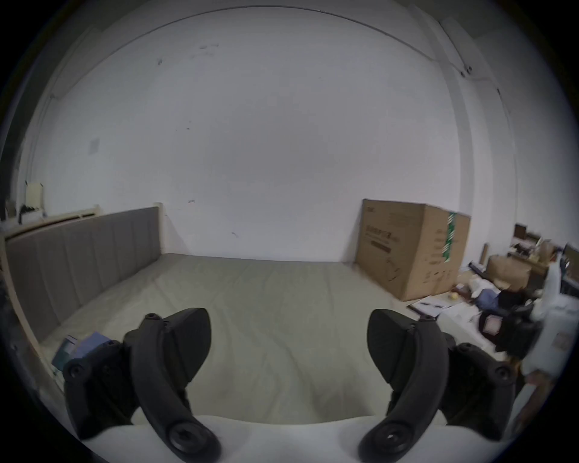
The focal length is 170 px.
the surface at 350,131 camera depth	109.5 cm
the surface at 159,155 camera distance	96.6 cm
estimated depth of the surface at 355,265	120.1 cm
